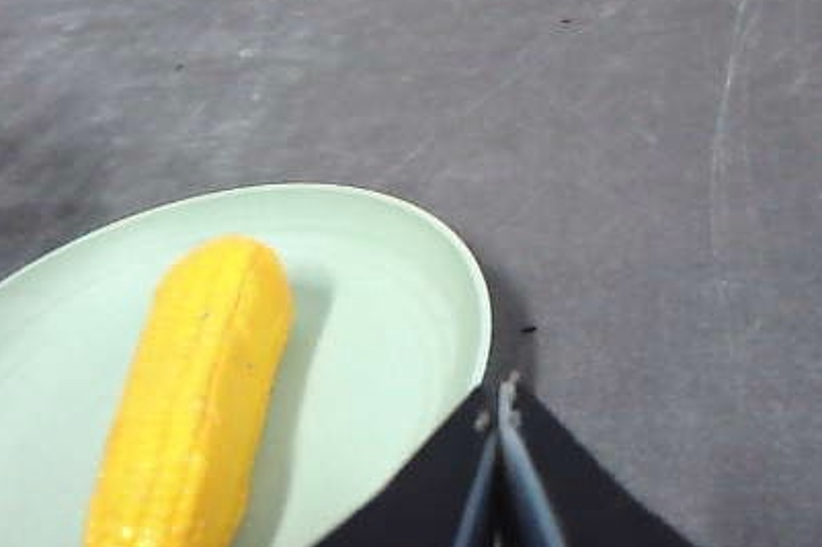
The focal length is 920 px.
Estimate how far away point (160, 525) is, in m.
0.226
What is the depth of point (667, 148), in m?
0.386
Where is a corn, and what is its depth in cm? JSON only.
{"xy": [167, 509], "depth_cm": 22.9}
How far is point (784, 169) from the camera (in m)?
0.360
